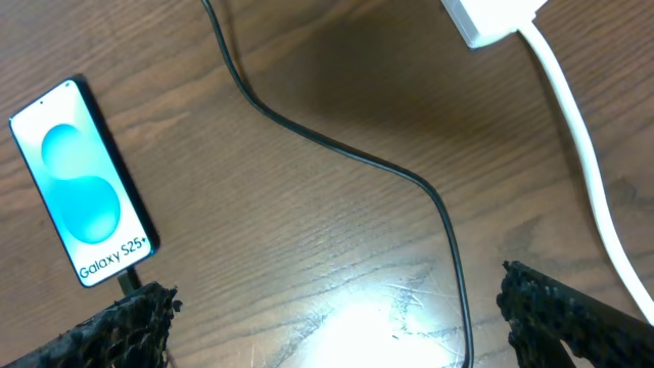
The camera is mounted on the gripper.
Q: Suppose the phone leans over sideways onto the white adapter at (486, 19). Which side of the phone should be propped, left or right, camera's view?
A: right
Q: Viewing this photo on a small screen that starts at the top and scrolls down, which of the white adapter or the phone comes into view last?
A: the phone
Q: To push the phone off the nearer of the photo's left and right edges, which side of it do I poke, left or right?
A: right
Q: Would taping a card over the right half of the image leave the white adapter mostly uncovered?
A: no
